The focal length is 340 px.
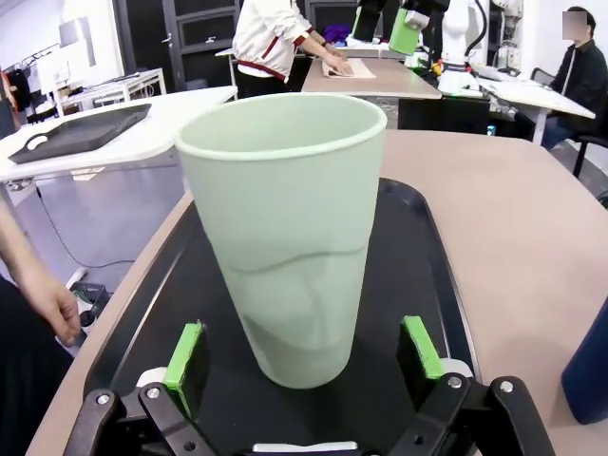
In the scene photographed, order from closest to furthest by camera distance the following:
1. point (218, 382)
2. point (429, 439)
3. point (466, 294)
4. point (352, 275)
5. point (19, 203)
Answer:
point (429, 439) → point (352, 275) → point (218, 382) → point (466, 294) → point (19, 203)

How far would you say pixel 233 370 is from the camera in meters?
0.220

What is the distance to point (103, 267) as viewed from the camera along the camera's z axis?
70.29 inches

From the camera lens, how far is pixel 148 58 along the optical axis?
389.5 cm

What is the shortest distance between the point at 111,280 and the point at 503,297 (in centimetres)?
190.3

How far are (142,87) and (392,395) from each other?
365.0 cm

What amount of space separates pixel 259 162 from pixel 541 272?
0.998 ft

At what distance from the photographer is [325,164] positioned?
10.7 centimetres

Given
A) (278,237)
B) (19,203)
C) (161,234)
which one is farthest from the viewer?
(19,203)

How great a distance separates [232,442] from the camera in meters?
0.176

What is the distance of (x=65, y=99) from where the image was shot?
2939 millimetres

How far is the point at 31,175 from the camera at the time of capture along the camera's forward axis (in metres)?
0.679

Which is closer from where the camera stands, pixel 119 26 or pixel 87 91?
pixel 87 91

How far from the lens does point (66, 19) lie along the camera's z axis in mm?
3386

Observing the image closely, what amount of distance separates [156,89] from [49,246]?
2132mm

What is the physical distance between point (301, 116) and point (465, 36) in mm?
1538

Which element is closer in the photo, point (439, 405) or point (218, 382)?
point (439, 405)

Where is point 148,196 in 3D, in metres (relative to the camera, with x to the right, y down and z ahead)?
(-1.185, -0.295, 2.447)

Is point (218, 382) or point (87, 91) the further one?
point (87, 91)

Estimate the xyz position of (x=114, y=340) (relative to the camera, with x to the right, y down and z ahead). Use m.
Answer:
(-0.149, 0.084, 0.235)

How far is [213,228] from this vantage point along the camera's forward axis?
0.129 metres

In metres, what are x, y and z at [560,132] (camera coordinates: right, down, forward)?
(1.691, -0.672, 1.738)

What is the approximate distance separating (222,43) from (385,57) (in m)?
2.202
